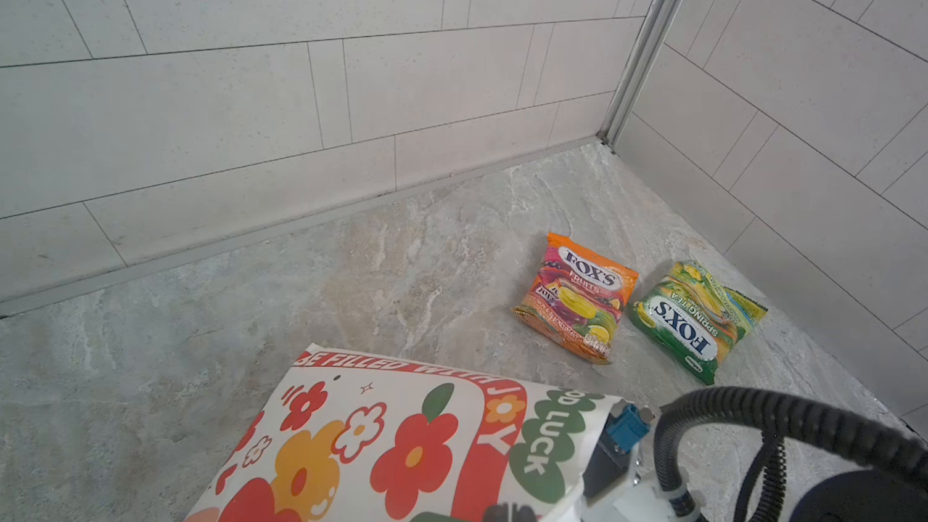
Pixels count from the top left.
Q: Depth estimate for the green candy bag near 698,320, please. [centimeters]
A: Approximately 54.6 centimeters.
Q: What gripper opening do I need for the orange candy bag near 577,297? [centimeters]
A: Somewhere near 12.0 centimeters.
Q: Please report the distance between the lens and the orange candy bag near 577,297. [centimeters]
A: Close to 53.0 centimeters.
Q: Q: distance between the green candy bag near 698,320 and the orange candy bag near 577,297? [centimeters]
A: Around 16.7 centimeters.
